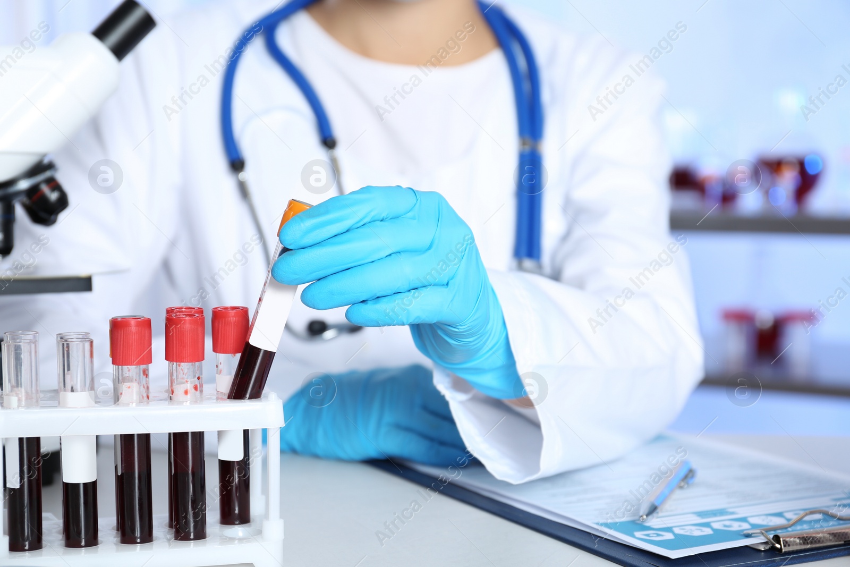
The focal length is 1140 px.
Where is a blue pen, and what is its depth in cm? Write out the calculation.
Pixel: (668, 489)
Edges: (637, 519), (691, 465)
Apparent size = √((691 − 637)² + (519 − 465)²) = 76 px
True size ≈ 5.0 cm
Depth = focal length × true size ÷ apparent size = 1140 × 5.0 ÷ 76 = 75.0 cm
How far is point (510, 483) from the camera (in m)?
0.787
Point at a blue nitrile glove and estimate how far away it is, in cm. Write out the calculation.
Pixel: (405, 277)
Edges: (304, 211), (522, 384)
Apparent size = √((522 − 304)² + (384 − 211)²) = 278 px
True size ≈ 16.9 cm
Depth = focal length × true size ÷ apparent size = 1140 × 16.9 ÷ 278 = 69.3 cm
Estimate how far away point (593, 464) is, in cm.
83.8
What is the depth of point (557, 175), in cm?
108.7
